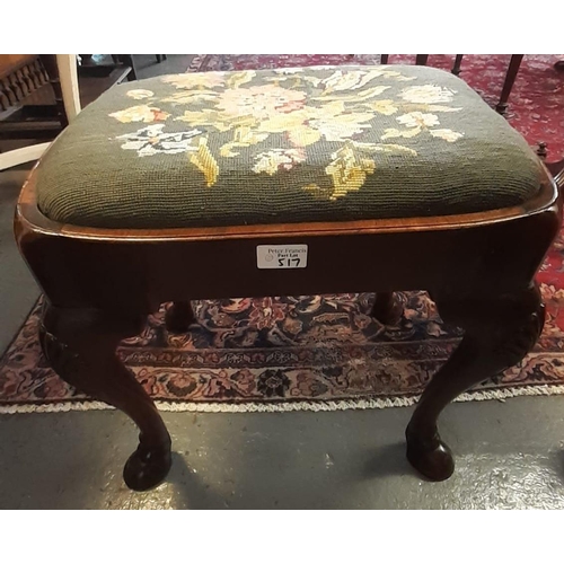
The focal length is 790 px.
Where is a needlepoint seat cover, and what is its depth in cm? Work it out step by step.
Pixel: (283, 150)
Edge pixels: (40, 164), (523, 140)
Span in pixels = √((523 − 40)² + (164 − 140)²) = 484 px
Real span ≈ 47.0 cm
Distance = focal length × real span ÷ span in pixels = 790 × 47.0 ÷ 484 = 76.7 cm
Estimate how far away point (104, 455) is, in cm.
103.3
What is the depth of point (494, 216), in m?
0.739
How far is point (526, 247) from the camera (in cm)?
75.3
